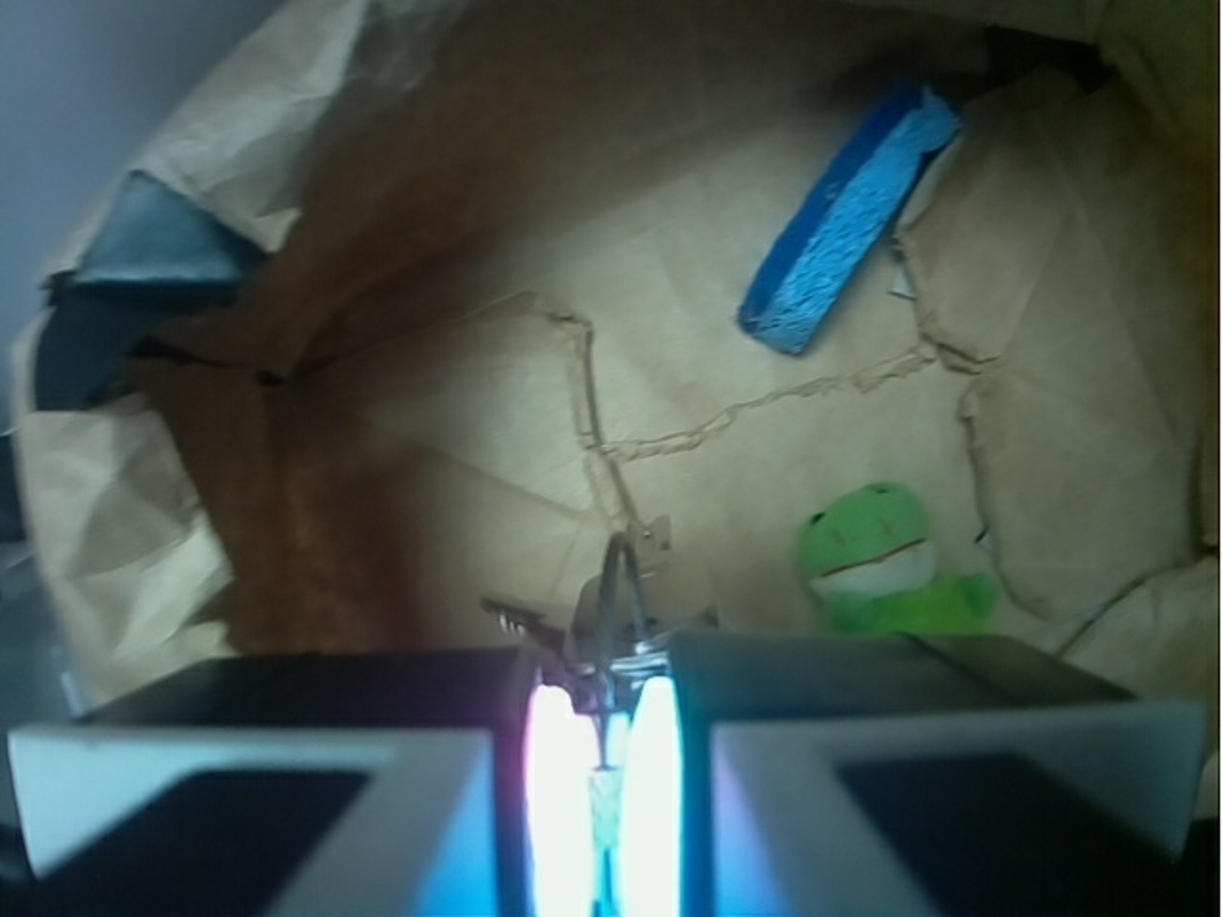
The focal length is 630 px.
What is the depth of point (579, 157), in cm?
17.8
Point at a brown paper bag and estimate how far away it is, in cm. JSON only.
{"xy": [380, 381], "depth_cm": 19.8}
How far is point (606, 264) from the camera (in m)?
0.189
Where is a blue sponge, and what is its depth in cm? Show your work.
Pixel: (852, 218)
Opposite edges: (759, 340), (931, 92)
Span in the image = sqrt((931 - 759)^2 + (340 - 92)^2) = 302 px
Physical span ≈ 7.5 cm
Distance = focal length * physical span / span in the image = 630 * 7.5 / 302 = 15.6 cm
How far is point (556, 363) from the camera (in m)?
0.192
